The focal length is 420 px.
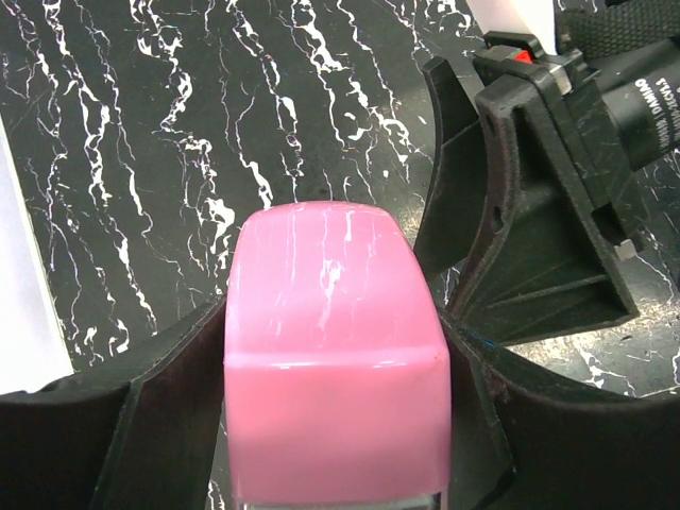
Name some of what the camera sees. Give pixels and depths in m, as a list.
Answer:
- pink metronome (335, 409): 0.096 m
- tabletop (159, 128): 0.458 m

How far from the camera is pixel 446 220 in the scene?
23.3 cm

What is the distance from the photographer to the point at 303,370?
0.314 ft

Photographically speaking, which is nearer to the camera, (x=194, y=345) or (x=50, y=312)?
(x=194, y=345)

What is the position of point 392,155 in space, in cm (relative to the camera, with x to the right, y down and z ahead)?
(5.7, -9.7, 39.3)

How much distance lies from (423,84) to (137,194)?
324 mm

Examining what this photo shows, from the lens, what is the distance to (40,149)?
0.498m

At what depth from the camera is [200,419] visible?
4.21 inches

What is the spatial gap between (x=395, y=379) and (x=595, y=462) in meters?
0.046

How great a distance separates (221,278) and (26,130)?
325 millimetres

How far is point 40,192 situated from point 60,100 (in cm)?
11.3

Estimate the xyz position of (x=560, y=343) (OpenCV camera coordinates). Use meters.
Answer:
(0.194, 0.072, 0.350)

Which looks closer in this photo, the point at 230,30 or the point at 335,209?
the point at 335,209

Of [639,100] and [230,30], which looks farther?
[230,30]

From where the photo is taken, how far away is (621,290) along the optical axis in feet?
0.485

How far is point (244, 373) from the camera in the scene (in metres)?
0.095

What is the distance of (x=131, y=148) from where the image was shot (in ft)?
1.529

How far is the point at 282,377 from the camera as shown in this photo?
0.095 meters
